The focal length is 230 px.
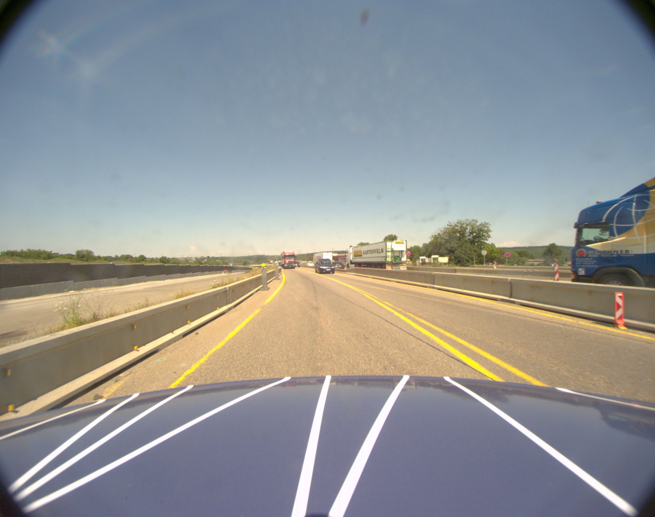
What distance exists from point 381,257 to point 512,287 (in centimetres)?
1842

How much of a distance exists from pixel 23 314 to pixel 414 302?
1029 inches

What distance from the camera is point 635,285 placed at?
7.46 meters

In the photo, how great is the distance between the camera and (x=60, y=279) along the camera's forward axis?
35.0m

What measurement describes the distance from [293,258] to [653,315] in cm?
4914

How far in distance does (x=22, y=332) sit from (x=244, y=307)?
12048 mm

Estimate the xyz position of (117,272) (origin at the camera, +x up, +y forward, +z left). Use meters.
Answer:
(-2.36, 47.24, 43.45)

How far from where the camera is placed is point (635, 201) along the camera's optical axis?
756 centimetres

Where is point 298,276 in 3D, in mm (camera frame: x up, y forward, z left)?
(-1604, 24018, 3183)

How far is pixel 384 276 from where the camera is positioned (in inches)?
653

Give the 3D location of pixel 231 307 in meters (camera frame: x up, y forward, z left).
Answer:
(-1.58, 7.84, 3.33)

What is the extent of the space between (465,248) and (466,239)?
3.50 metres

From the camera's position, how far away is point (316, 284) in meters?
15.6

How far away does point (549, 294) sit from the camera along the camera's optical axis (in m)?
5.99

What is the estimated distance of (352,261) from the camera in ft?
116

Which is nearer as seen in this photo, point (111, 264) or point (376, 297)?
point (376, 297)

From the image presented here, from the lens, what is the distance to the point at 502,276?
52.5 feet

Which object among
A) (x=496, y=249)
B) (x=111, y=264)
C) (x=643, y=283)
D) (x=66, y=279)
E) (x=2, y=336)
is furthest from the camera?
(x=496, y=249)

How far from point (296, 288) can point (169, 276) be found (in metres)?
71.4

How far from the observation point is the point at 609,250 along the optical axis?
26.7 feet

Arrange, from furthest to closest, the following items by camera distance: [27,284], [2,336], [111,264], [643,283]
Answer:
[111,264] → [27,284] → [2,336] → [643,283]

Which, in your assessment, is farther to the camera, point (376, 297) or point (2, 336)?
point (2, 336)

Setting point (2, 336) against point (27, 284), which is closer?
point (2, 336)
